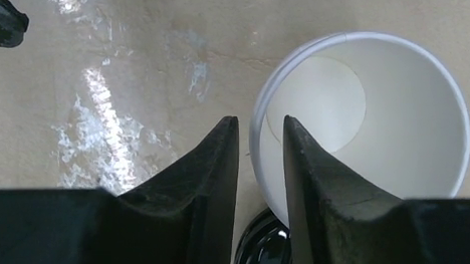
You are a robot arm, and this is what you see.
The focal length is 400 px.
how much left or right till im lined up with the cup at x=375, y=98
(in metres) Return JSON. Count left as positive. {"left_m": -0.062}
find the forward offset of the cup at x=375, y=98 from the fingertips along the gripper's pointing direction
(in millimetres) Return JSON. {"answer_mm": 48}
